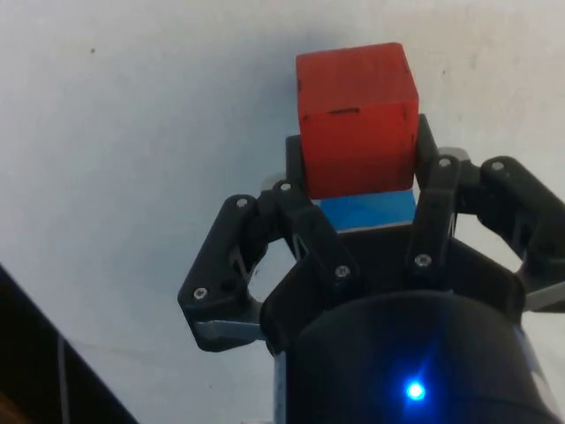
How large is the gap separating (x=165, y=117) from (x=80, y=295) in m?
0.23

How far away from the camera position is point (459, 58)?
322 millimetres

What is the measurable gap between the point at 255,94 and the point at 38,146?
162 mm

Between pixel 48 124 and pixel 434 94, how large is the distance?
25.7 cm

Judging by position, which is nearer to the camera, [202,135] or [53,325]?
[202,135]

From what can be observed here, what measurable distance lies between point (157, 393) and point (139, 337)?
115mm

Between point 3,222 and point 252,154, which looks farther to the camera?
point 3,222

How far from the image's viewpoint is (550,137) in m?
0.36

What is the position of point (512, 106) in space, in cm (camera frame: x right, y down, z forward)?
(14.5, -7.3, 34.3)

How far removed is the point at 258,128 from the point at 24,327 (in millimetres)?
439

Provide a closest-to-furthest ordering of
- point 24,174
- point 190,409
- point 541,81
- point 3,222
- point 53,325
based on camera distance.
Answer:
point 541,81
point 24,174
point 3,222
point 53,325
point 190,409

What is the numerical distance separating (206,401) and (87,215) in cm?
31.1

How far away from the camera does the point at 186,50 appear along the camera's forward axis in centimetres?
32.5

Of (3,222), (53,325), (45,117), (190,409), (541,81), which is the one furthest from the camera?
(190,409)

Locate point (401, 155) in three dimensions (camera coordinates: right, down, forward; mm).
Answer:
(43, -24, 199)

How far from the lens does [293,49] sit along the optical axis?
0.32 metres

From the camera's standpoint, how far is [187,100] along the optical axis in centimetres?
35.0

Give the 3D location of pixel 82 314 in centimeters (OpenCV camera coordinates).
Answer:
(-19.6, 9.0, 52.5)

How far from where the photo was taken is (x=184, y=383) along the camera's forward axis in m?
0.61

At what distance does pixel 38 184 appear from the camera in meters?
0.41

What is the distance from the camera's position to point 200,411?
2.160 ft

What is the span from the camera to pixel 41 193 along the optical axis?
41.4 centimetres

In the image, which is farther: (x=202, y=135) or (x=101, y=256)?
(x=101, y=256)
